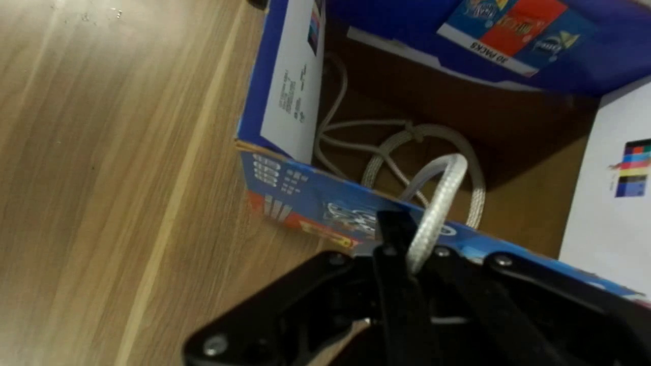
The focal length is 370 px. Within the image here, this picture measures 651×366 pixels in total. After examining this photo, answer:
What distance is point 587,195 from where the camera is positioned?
0.236 m

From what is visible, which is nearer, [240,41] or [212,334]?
[212,334]

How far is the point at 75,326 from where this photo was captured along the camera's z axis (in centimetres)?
38.0

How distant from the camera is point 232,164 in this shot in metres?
0.404

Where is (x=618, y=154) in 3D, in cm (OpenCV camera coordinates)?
(17.5, -1.8, 22.4)

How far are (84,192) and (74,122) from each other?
0.238 feet

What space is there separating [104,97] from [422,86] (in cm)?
32.1

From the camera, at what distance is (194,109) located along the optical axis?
399 mm

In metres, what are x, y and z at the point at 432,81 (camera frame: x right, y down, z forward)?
(0.092, -0.090, 0.326)

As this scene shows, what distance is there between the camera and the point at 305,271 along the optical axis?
114mm

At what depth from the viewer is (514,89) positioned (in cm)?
28.7

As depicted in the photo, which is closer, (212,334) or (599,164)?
(212,334)

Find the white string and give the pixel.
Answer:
(478,188)

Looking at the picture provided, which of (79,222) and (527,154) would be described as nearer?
(527,154)

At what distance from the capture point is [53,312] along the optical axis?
377 millimetres

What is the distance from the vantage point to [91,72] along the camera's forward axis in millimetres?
385

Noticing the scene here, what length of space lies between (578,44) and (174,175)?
0.363m

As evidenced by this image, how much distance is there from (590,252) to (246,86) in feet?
1.116
